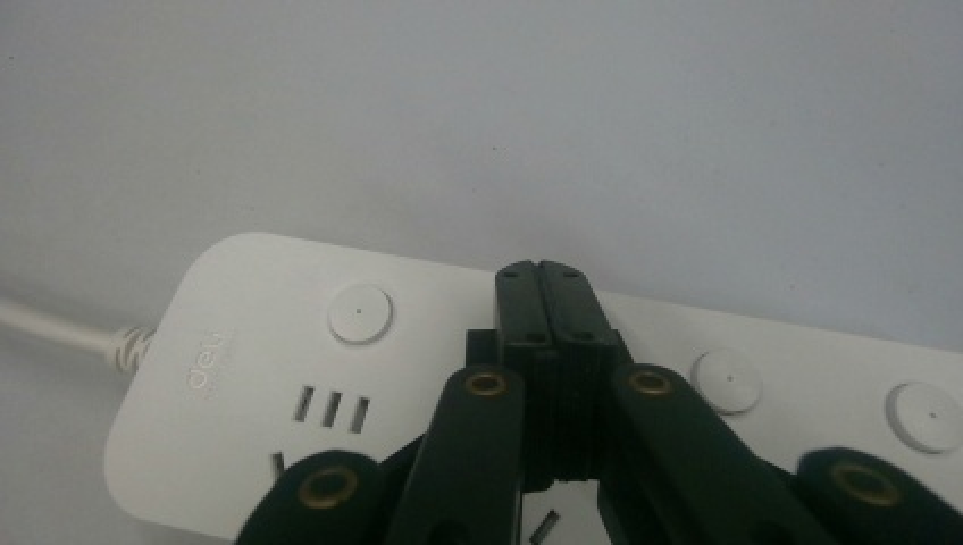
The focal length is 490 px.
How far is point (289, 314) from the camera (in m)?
0.12
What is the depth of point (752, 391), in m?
0.10
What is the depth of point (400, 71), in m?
0.19
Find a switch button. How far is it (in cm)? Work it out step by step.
Location: (362, 309)
Edge pixels: (328, 314), (391, 314)
Apparent size = 391 - 328 = 63 px
Physical size ≈ 1.5 cm
Distance = focal length * physical size / apparent size = 490 * 1.5 / 63 = 11.7 cm
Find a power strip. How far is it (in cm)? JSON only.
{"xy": [260, 375], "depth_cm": 10.9}
